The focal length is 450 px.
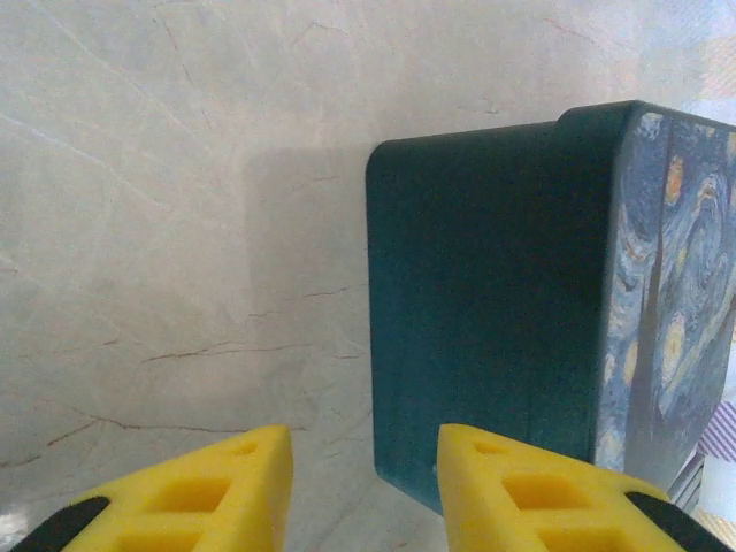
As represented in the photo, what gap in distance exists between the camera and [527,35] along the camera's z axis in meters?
0.196

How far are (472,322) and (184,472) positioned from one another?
0.257 feet

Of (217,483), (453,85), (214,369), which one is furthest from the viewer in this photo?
(453,85)

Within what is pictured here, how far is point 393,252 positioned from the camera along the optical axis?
5.48 inches

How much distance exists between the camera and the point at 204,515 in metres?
0.060

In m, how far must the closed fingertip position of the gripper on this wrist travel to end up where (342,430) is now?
0.061

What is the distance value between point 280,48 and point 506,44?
113 millimetres

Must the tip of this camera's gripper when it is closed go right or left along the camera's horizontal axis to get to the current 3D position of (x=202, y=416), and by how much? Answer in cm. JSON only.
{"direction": "left", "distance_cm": 4.2}

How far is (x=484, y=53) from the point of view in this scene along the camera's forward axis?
177mm

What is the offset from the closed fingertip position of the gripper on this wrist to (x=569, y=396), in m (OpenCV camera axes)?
(0.047, -0.008, 0.010)

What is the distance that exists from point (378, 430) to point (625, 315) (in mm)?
91

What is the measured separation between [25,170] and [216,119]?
0.041m

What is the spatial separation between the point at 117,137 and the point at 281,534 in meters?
0.088

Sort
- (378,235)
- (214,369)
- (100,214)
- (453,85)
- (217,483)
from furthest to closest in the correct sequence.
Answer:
(453,85) → (378,235) → (214,369) → (100,214) → (217,483)

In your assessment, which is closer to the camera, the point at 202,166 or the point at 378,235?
the point at 202,166

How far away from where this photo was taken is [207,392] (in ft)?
0.381

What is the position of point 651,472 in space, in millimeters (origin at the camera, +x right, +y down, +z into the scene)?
(90, 60, 139)

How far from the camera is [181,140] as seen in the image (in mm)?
104

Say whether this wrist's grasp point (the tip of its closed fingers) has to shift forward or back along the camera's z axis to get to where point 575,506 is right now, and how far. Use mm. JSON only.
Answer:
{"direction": "back", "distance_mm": 27}

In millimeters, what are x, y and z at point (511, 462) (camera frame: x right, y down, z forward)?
(24, 30, 72)

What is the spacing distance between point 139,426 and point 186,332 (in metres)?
0.024

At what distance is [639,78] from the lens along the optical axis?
0.295 m

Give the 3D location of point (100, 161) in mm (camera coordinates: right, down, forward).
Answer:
(-54, -24, 93)

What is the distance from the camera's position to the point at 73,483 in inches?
3.84

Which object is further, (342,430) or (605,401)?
(342,430)

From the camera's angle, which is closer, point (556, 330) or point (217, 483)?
point (217, 483)

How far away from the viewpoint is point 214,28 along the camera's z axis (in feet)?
0.346
